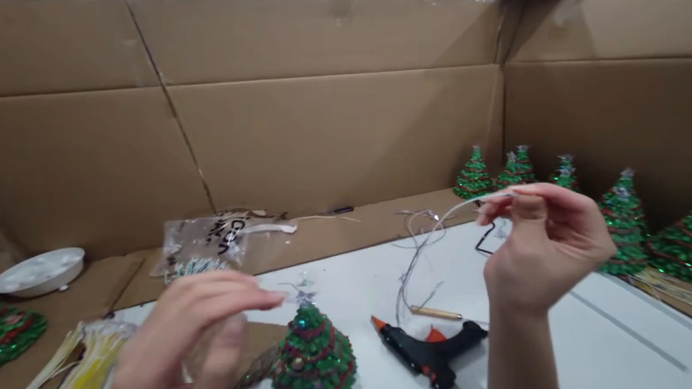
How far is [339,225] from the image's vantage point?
0.702 meters

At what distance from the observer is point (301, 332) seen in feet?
1.057

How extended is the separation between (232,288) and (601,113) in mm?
739

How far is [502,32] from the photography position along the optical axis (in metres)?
0.532

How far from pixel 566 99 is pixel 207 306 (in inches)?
29.22

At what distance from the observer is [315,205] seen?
2.403ft

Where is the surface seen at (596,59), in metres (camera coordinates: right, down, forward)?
(0.472, -0.331, 0.445)

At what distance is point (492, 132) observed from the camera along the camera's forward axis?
0.726 m

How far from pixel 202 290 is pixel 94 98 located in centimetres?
52.7

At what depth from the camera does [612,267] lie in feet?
1.610

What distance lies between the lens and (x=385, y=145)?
684 millimetres

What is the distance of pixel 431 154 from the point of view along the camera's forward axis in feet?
2.387

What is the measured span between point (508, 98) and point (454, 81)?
0.163 meters

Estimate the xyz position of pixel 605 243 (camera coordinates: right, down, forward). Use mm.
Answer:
(156, 38, 174)

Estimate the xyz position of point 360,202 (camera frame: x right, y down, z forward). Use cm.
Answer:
(3.8, 2.6, 75.8)

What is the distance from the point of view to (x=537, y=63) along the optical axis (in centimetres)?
52.3

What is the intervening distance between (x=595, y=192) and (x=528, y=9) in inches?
22.72
